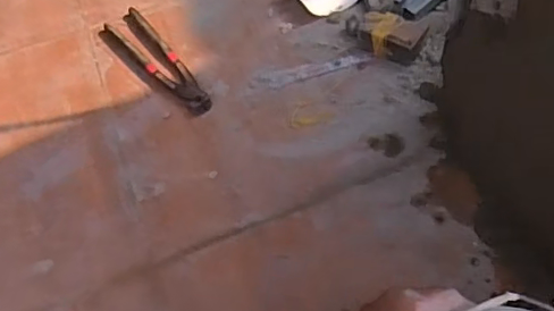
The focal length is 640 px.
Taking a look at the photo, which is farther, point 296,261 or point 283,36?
point 283,36

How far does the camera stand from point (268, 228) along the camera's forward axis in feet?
2.34

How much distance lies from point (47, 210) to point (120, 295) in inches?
5.60

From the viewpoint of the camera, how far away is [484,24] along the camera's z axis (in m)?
0.59

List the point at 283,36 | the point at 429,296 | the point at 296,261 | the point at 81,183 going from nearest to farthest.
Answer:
1. the point at 429,296
2. the point at 296,261
3. the point at 81,183
4. the point at 283,36

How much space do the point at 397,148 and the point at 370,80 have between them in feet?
0.34

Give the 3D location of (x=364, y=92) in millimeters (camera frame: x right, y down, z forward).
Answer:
(110, -78, 786)

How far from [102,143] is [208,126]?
5.07 inches

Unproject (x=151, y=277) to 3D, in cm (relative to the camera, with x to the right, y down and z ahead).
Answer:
(-13.2, 12.8, 69.2)

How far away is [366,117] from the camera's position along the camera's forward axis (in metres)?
0.77

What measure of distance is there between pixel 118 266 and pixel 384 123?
0.34 metres

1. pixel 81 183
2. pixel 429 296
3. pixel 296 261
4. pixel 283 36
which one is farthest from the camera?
pixel 283 36

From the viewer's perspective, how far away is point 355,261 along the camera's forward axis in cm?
67.4

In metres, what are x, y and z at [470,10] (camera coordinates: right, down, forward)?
(0.190, -0.142, 0.608)

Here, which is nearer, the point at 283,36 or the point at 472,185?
the point at 472,185

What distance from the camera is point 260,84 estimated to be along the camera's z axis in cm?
81.2

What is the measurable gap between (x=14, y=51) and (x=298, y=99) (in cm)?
39.4

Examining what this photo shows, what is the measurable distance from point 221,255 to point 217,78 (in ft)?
0.80

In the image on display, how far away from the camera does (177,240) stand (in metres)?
0.71

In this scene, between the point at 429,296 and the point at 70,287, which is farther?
the point at 70,287

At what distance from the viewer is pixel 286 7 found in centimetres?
87.1

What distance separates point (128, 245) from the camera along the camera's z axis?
2.350 feet

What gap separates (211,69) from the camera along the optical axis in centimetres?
83.3
